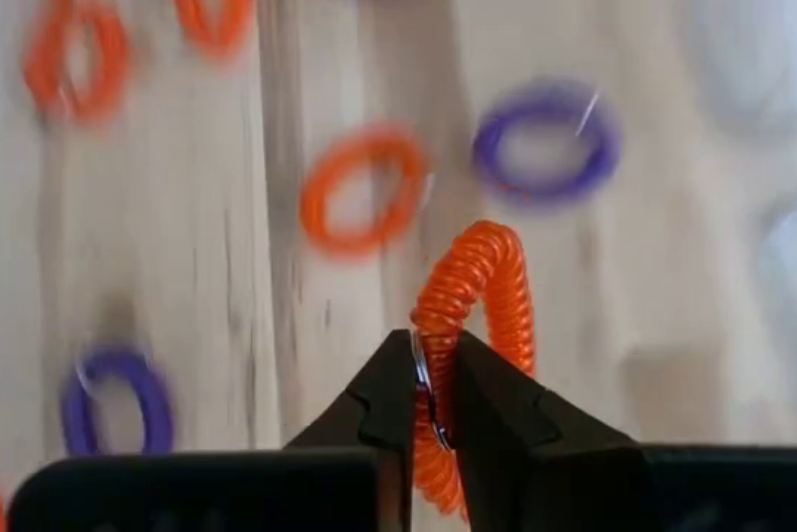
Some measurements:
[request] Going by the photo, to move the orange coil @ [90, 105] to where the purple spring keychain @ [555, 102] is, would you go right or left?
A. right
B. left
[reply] A
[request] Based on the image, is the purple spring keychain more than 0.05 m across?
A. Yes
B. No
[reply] A
